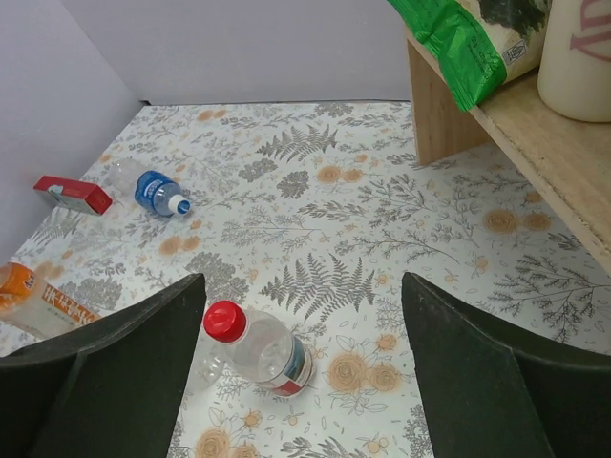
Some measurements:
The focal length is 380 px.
### does the red cap fall within 15 inches of gripper tips
Options: Yes | No
Yes

### For alignment with the orange-liquid bottle near (32,305), what lateral step should the arm take?
Options: right 12 inches | left 12 inches
left 12 inches

### Could you estimate how far the orange-liquid bottle near (32,305) is from the camera?
Options: 17 inches | 9 inches
17 inches

